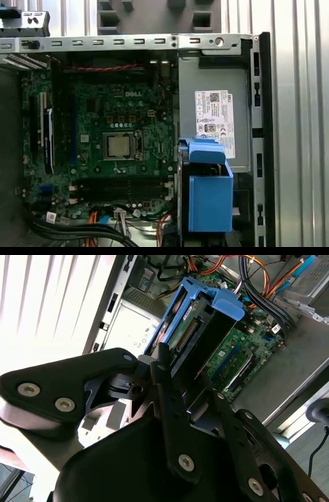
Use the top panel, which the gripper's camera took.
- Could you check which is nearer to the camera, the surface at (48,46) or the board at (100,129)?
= surface at (48,46)
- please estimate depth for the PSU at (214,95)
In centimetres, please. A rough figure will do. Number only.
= 31
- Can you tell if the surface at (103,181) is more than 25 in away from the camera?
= No
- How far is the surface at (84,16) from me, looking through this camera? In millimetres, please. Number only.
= 475
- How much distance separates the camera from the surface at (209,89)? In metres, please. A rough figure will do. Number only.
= 0.31
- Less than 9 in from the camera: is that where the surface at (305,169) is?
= No
